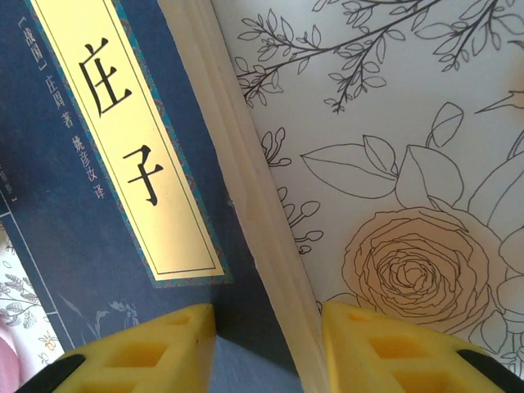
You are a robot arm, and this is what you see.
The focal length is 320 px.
Operator: Work out how much the end effector should move sideways and vertically to point at the blue book.
a) 4.7 cm left / 2.3 cm up
b) 4.7 cm left / 2.3 cm down
c) 4.7 cm right / 2.3 cm down
d) 4.7 cm right / 2.3 cm up
Robot: a
Operator: How far in the gripper's pointing direction does the blue book lie beyond the fingertips?
a) 4.4 cm
b) 2.0 cm
Robot: b
